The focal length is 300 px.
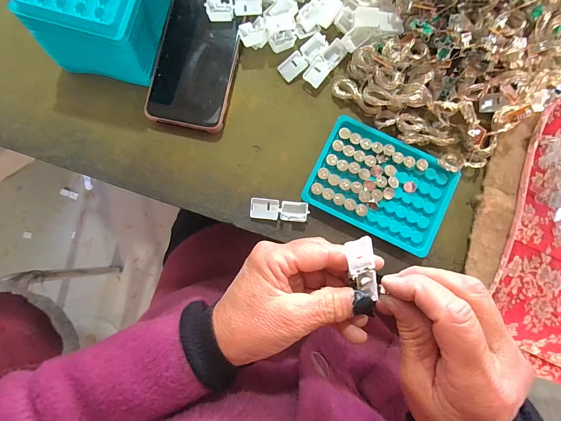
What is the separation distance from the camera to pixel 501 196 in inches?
11.38

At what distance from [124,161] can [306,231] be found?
19.5cm

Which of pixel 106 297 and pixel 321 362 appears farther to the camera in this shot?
pixel 106 297

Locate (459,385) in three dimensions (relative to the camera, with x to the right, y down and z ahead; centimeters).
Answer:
(9.9, 9.7, 16.6)

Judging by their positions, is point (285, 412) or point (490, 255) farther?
point (490, 255)

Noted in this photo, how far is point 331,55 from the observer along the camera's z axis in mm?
318

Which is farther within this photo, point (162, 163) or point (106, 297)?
point (106, 297)

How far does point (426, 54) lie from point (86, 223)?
1.070 metres

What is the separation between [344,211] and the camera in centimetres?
28.7

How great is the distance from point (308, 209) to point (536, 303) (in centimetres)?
23.2

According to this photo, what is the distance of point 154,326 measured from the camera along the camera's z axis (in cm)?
22.9

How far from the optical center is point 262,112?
31.2cm

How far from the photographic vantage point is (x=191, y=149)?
0.304m

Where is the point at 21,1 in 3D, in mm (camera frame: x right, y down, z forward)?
(-202, -163, 235)

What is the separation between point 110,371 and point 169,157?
19.0cm

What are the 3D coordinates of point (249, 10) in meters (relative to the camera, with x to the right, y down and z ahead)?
(-0.031, -0.200, 0.301)

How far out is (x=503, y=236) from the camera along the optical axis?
28.9 centimetres

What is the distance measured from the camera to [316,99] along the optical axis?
313 millimetres

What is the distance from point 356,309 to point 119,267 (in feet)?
3.092

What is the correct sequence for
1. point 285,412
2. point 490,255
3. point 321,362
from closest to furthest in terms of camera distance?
1. point 285,412
2. point 490,255
3. point 321,362

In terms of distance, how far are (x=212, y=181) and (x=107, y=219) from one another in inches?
33.52

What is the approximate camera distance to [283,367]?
29.5 centimetres

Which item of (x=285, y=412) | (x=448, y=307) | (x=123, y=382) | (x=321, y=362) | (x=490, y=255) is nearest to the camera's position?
(x=448, y=307)
